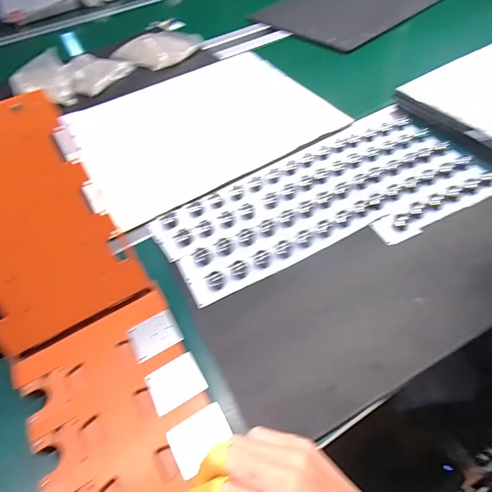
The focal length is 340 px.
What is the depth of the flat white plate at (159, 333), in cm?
38.3
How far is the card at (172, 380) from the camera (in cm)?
34.8
